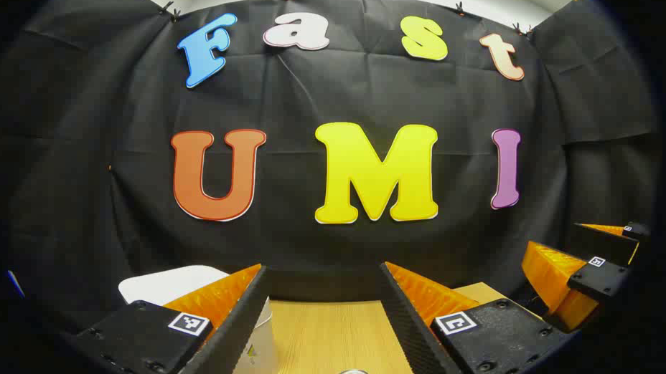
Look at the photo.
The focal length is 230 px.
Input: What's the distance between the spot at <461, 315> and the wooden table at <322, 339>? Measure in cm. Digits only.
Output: 57.1
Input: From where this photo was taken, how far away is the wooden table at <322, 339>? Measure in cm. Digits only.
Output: 47.6
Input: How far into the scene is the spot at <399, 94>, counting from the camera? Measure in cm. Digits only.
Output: 59.7
